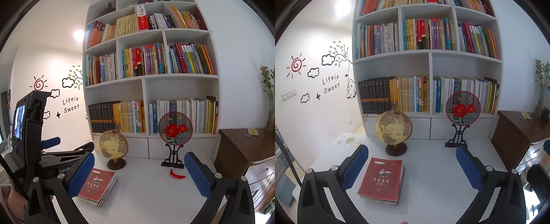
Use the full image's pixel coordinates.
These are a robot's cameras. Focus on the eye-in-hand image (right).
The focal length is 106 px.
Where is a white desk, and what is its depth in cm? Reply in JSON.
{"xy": [435, 181], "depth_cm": 42.9}
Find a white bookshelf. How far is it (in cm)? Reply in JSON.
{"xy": [430, 57], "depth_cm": 51.2}
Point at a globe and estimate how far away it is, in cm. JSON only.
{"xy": [394, 128], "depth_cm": 50.5}
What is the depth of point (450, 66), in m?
0.699
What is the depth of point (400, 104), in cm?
70.4
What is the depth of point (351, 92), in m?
2.014
